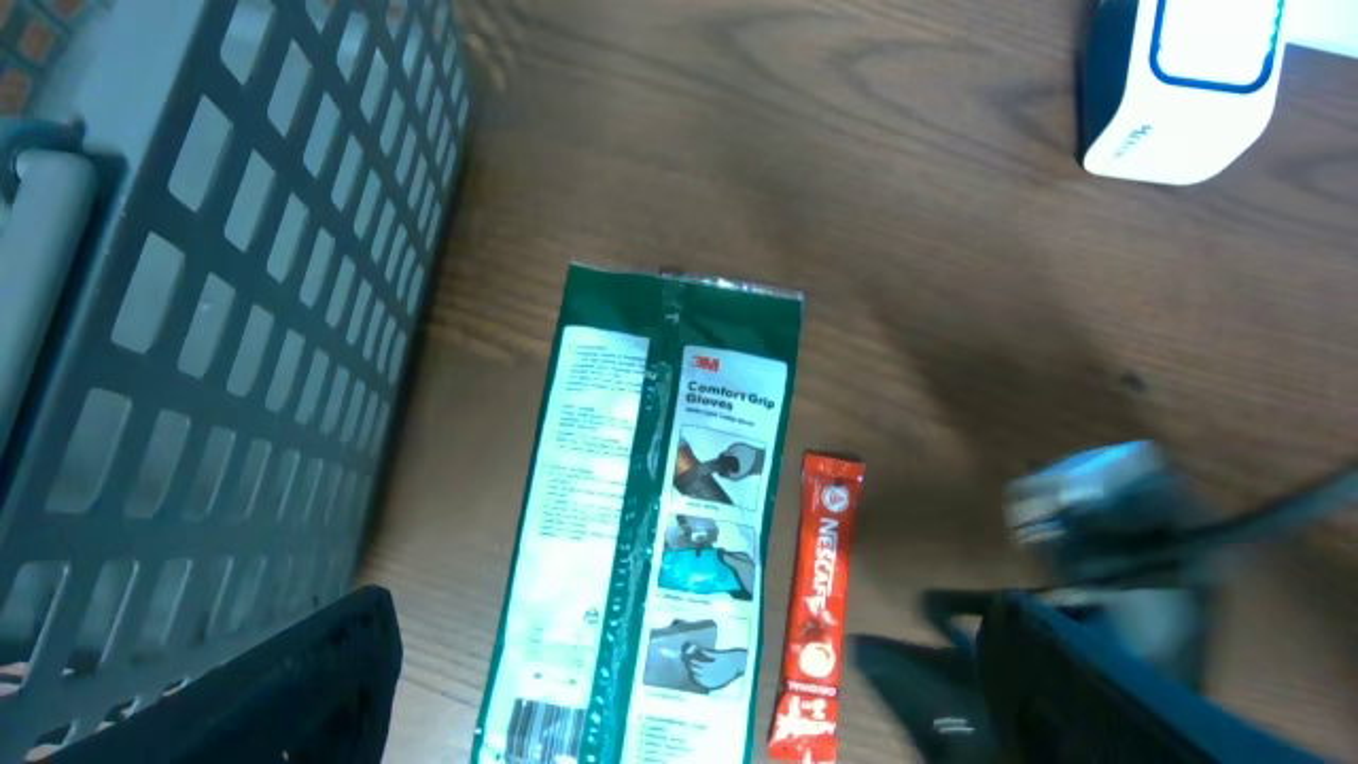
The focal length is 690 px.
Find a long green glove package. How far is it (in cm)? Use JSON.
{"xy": [624, 661], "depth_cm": 34.2}
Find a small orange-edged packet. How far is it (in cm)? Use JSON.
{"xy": [803, 733], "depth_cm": 34.4}
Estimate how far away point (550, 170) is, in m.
0.423
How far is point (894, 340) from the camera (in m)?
0.408
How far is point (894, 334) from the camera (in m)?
0.410
